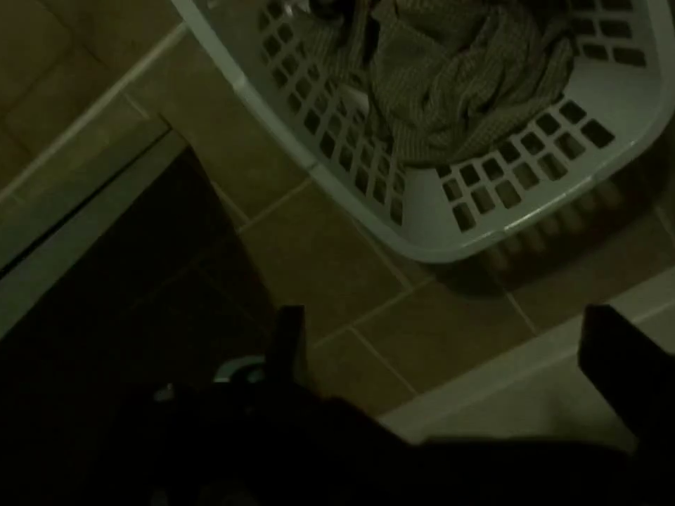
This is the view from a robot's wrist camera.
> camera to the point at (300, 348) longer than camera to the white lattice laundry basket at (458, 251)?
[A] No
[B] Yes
A
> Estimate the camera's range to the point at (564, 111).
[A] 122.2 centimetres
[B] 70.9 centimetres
B
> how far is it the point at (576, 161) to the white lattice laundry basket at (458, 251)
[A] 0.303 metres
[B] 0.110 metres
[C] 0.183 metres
C
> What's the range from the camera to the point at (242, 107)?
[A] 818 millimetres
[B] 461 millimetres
A
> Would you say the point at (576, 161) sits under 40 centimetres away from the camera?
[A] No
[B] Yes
A
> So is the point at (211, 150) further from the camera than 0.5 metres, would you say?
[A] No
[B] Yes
B
